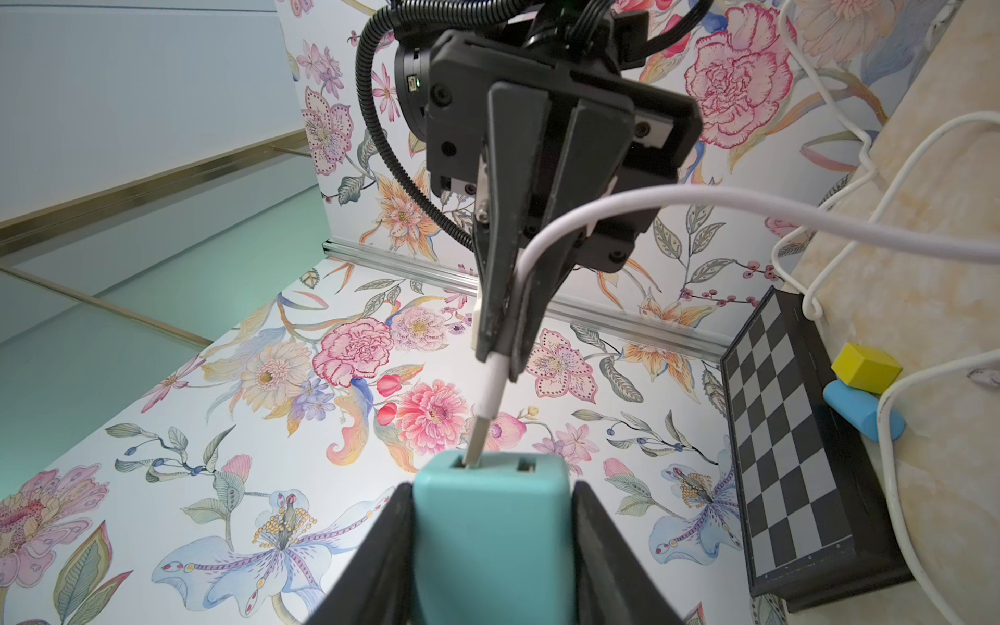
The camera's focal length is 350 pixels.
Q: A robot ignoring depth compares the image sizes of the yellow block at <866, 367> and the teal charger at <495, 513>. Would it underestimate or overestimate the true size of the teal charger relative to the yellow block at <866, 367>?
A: overestimate
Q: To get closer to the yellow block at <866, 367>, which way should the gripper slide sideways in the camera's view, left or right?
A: right
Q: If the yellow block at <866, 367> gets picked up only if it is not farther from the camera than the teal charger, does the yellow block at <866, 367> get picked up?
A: no
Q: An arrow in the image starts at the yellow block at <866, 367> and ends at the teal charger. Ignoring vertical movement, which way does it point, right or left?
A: left
